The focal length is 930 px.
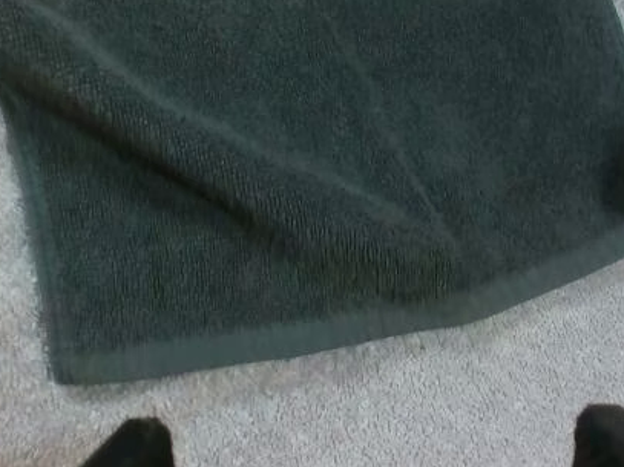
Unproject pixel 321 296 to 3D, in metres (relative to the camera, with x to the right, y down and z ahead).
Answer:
(0.003, 0.024, 0.354)

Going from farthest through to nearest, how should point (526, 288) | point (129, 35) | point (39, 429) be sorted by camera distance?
point (526, 288), point (129, 35), point (39, 429)

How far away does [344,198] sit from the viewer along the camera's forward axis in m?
0.36

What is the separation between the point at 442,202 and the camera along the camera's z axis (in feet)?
1.25

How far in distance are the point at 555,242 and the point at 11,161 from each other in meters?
0.22

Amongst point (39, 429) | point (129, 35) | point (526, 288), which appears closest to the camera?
point (39, 429)

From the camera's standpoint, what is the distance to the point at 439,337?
37.0 centimetres

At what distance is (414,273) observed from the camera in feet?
1.21

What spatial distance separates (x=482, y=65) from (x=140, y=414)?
20.2cm

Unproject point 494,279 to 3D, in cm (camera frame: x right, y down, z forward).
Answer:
(7.5, 1.9, 38.4)

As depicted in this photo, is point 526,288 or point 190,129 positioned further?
point 526,288

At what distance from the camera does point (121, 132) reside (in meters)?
0.34

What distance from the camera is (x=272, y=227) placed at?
1.143 feet

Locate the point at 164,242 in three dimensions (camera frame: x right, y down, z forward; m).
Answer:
(-0.053, 0.003, 0.336)

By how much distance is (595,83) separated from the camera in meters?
0.42

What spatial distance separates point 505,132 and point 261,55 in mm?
110

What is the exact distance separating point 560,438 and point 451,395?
53mm

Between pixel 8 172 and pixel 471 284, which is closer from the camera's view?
pixel 8 172

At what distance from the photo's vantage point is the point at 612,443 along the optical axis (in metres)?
0.10

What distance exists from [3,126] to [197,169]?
0.220ft

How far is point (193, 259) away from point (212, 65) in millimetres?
75

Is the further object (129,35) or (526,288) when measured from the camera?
(526,288)

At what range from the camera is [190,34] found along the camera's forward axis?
0.35 meters
